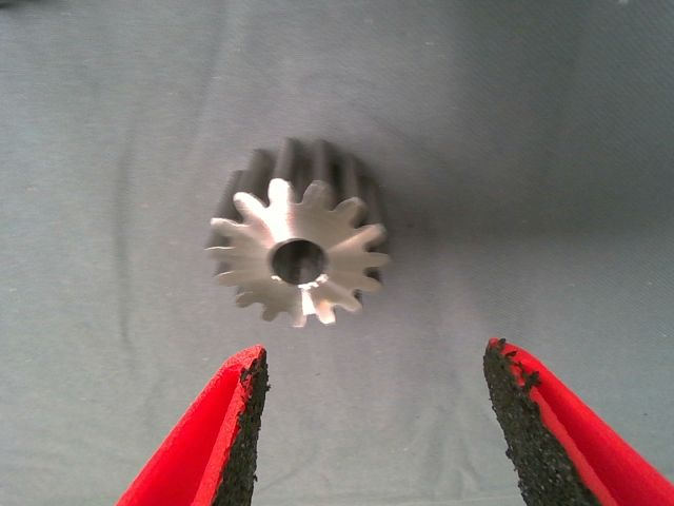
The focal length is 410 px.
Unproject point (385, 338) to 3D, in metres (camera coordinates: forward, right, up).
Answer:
(0.169, 0.018, -0.038)

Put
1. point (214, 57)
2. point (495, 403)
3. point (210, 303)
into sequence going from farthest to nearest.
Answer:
1. point (210, 303)
2. point (214, 57)
3. point (495, 403)

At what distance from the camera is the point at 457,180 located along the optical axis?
0.425 ft

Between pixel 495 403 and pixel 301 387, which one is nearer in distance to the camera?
pixel 495 403

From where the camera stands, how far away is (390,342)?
17.0 cm

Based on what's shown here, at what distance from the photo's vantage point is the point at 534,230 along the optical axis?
0.141 meters

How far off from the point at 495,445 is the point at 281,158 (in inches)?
7.48

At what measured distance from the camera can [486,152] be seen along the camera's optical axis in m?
0.125

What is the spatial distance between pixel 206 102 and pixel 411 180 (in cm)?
6.5

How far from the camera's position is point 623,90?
0.383ft

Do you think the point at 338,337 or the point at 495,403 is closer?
the point at 495,403

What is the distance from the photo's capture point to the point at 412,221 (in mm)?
137

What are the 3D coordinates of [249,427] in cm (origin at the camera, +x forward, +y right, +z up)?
(7.5, -1.8, -3.4)

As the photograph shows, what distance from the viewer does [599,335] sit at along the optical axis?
17.0 cm

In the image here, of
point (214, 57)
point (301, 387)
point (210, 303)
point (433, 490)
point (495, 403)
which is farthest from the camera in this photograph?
point (433, 490)

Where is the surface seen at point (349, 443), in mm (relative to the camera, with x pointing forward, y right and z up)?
(207, 3, -101)

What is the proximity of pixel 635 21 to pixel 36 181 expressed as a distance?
17.9 centimetres

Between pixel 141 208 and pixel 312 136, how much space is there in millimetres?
61

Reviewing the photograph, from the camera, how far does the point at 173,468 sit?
0.061 meters

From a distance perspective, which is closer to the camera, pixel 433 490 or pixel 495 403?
pixel 495 403

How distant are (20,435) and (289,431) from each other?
130 millimetres

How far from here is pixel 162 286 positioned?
5.83 inches

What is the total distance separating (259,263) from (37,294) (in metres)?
0.102
